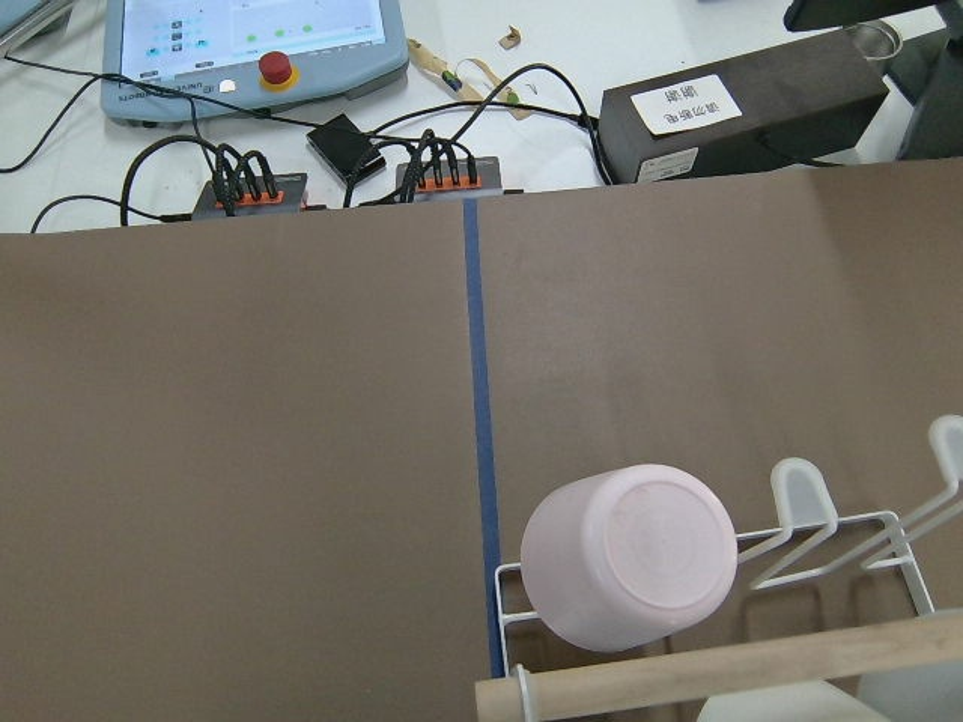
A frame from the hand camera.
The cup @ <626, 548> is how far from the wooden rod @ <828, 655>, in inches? 2.7 in.
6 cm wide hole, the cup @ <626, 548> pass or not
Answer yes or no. No.
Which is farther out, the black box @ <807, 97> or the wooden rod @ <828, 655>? The black box.
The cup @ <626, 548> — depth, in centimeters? 24.4 cm.
